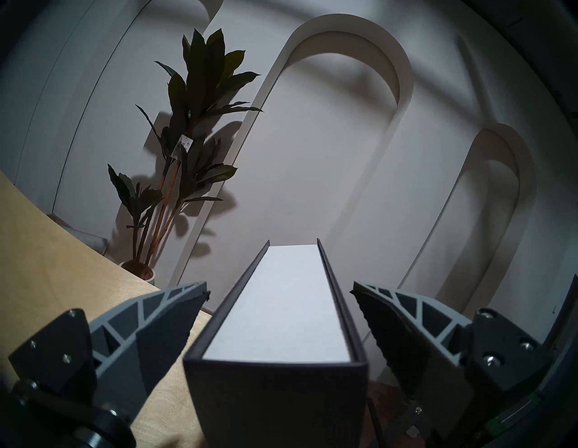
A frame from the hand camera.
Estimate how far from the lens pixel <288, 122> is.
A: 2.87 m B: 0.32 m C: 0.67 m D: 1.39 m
D: 1.39 m
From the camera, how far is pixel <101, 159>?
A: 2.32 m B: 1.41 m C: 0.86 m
B: 1.41 m
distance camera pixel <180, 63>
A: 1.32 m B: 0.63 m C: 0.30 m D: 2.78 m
A: 1.32 m
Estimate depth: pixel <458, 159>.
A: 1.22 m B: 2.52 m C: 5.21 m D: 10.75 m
A: 1.22 m
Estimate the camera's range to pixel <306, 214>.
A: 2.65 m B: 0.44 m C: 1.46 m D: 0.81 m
C: 1.46 m
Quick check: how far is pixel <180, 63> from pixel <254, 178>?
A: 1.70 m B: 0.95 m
B: 0.95 m
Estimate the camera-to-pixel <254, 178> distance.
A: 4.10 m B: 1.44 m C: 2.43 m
B: 1.44 m
